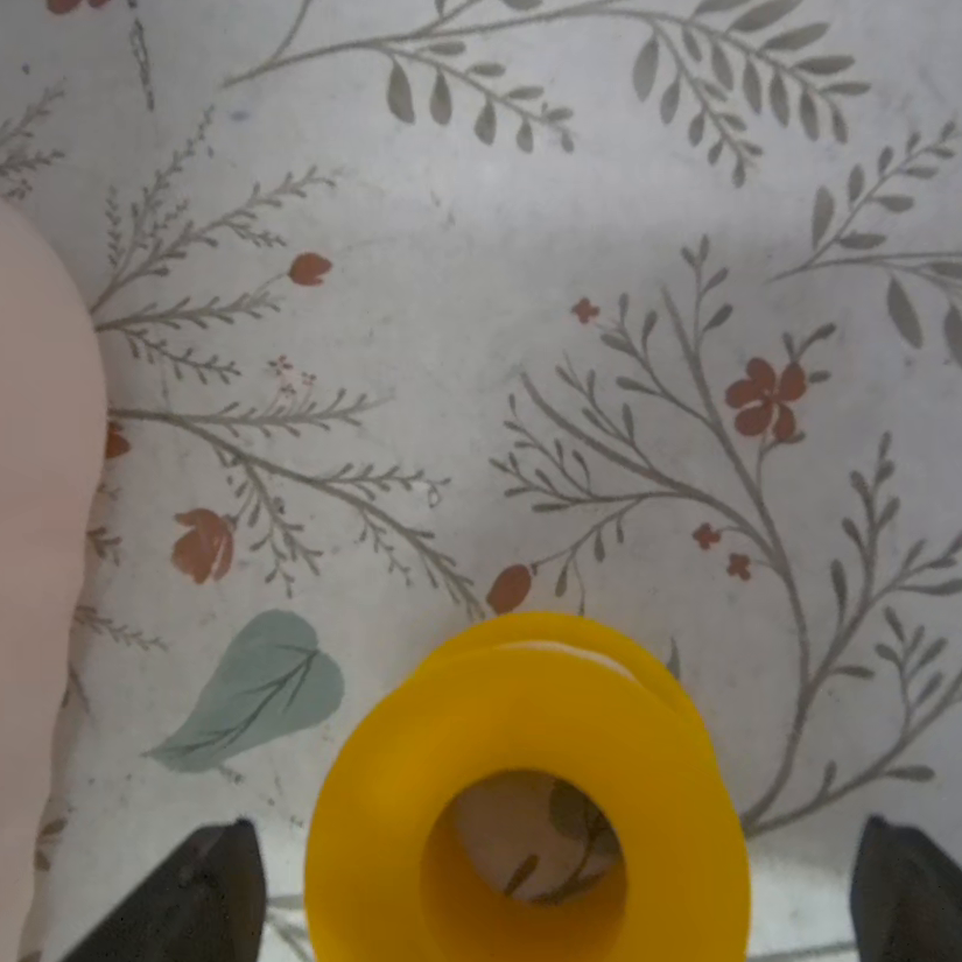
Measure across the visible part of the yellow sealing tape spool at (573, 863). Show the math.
Real size ≈ 5.7 cm
Edge pixels: (316, 957), (731, 806)
Apparent size = sqrt((731 - 316)^2 + (957 - 806)^2) = 442 px
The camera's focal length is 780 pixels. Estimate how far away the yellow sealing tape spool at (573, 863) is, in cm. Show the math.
Depth = focal length * real size / apparent size = 780 * 5.7 / 442 = 10.1 cm
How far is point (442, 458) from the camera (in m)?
0.132
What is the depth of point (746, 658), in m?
0.126
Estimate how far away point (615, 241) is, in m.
0.132
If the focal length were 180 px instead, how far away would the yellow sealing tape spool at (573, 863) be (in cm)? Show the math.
Depth = focal length * real size / apparent size = 180 * 5.7 / 442 = 2.3 cm
